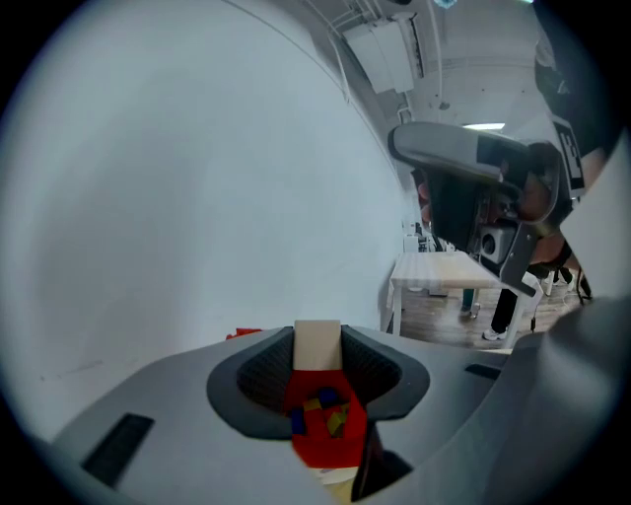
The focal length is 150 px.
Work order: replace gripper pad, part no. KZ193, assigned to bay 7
Camera-to-pixel (267, 171) range? Measure in cm.
31.8
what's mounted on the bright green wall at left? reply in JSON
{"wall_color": "white", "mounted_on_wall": null, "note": "the wall at left is white, not green, and nothing is seen mounted on it"}
Kindly provide the distance between the spot at (317, 344) and pixel (267, 171). Measure in cm.
36.0
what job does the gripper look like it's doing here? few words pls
handling small colored blocks
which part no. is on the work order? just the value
KZ193
Compare the spot at (317, 344) with pixel (335, 299): which one is closer to the camera?
spot at (317, 344)
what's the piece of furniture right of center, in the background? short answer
a white-legged table
